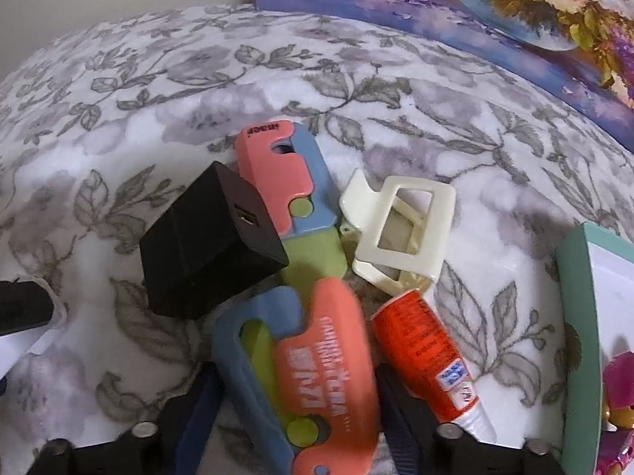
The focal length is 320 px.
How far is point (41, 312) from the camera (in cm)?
9.2
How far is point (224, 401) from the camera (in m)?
0.119
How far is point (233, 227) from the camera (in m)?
0.096
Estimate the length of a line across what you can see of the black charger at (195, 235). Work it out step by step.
True span ~ 4.4 cm
Endpoints: (175, 200), (231, 297)
Apparent span = sqrt((231 - 175)**2 + (297 - 200)**2) = 112 px
